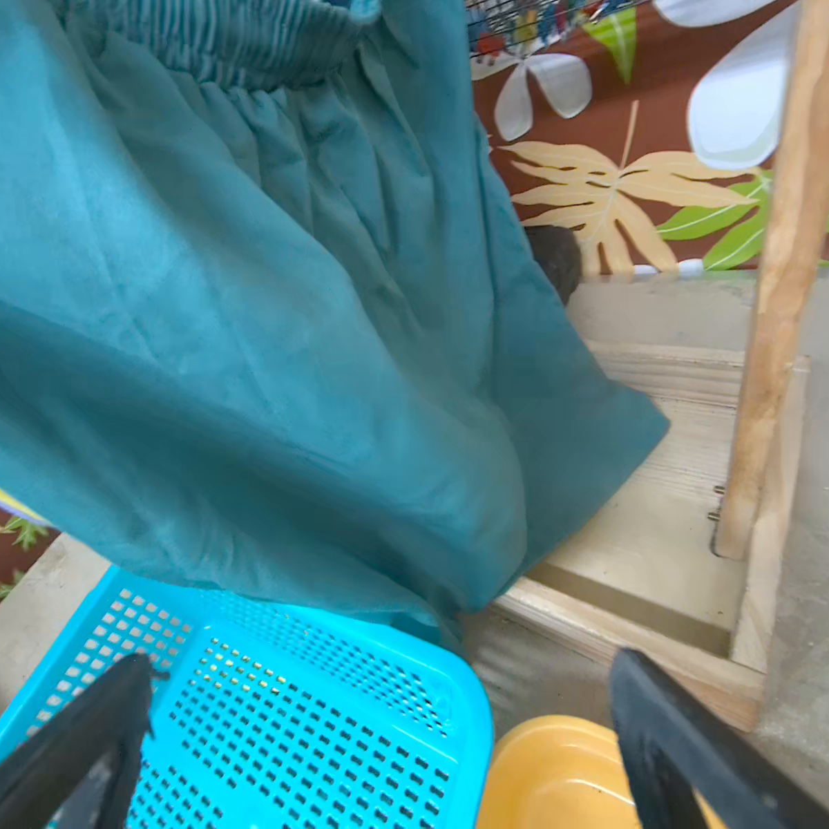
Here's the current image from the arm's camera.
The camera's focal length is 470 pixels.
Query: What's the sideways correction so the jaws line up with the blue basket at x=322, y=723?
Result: Something like 1.8 inches to the left.
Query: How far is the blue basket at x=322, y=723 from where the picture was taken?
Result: 14.1 inches, roughly.
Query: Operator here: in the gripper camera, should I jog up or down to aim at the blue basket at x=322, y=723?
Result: The answer is down.
